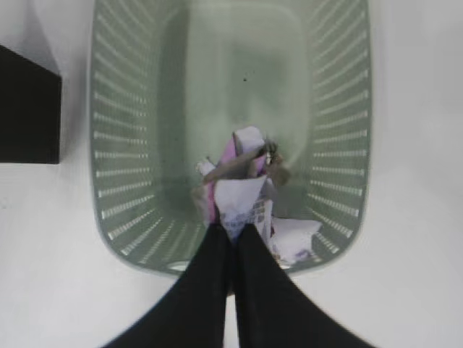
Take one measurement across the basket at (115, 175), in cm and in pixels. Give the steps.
Real size ≈ 15.6 cm
Opposite edges: (90, 138), (371, 138)
Size in pixels = 371 - 90 = 281 px
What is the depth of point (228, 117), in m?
0.286
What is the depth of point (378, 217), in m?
0.284
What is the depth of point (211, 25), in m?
0.289
